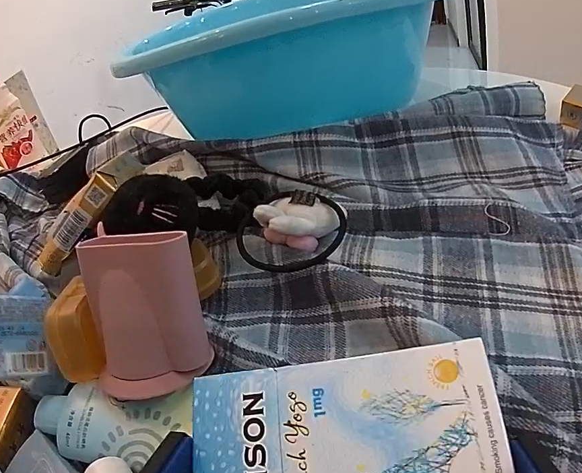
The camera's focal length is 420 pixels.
- I'd like the distance from the camera to the Raison box at column 349, row 452. In inches, please. No need to be exact.
- 4 inches
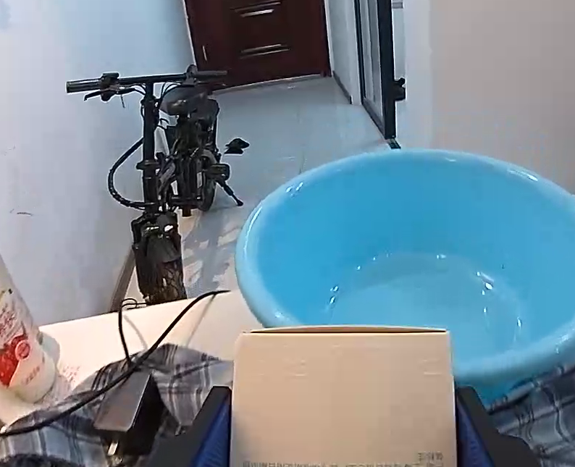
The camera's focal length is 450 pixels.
- I'd like the distance from the camera to the spot at pixel column 497, row 415. In inches, please. No need to be exact.
- 11 inches
